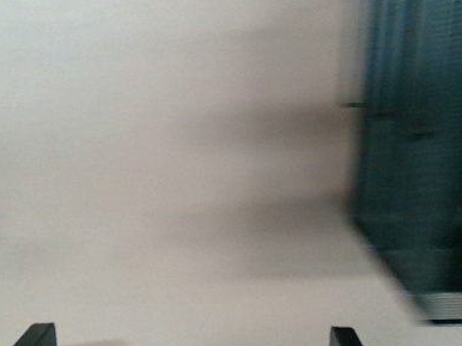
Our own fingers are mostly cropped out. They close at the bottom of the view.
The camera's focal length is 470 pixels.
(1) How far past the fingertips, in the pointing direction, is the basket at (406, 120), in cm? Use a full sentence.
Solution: The approach-axis offset between the TCP and the basket at (406, 120) is 12.8 centimeters.
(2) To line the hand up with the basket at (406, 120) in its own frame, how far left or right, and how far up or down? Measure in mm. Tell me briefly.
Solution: The gripper should go 121 millimeters right and 75 millimeters up.
